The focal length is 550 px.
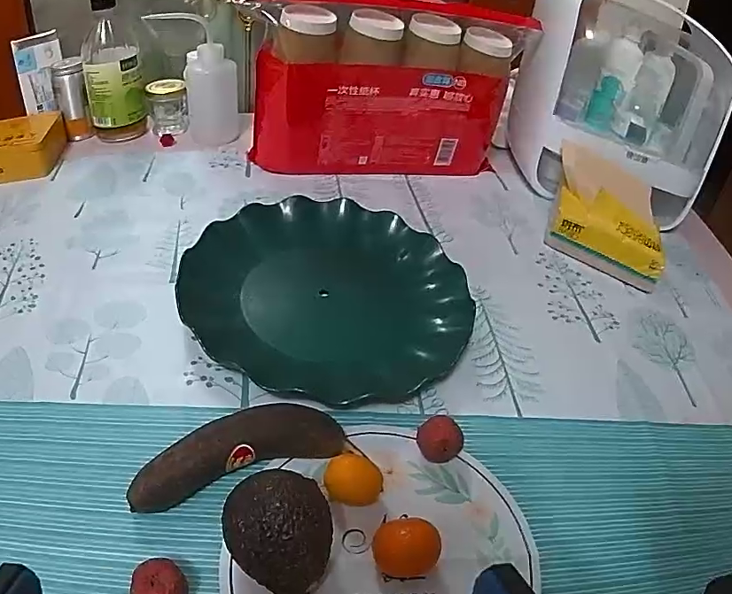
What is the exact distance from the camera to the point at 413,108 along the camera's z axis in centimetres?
57.6

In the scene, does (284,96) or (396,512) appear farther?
(284,96)

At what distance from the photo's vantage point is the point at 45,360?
1.213 feet

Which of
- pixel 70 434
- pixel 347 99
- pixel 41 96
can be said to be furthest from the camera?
pixel 41 96

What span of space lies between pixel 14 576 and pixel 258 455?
248 mm

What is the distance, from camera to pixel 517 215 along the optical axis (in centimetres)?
62.9

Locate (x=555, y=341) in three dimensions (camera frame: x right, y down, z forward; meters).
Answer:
(0.174, 0.033, 0.479)

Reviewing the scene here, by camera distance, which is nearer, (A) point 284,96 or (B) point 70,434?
(B) point 70,434

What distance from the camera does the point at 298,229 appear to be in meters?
0.512

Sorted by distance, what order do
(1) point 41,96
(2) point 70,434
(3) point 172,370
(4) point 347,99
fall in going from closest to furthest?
(2) point 70,434, (3) point 172,370, (4) point 347,99, (1) point 41,96

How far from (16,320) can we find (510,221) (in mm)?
521

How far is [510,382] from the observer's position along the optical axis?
43.1cm

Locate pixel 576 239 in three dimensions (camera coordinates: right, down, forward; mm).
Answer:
(233, -72, 572)

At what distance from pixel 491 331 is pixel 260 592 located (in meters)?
0.293

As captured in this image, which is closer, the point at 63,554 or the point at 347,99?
the point at 63,554

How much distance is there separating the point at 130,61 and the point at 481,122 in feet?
1.374

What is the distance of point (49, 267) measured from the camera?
17.70 inches

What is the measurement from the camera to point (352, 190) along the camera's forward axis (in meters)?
0.606

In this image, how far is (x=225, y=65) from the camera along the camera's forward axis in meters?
0.600

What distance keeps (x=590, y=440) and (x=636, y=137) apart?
40.1cm

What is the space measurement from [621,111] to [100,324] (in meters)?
0.631

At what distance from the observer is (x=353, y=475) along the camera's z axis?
315 millimetres

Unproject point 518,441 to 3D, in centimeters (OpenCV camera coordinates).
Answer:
(11.7, 10.2, 38.9)
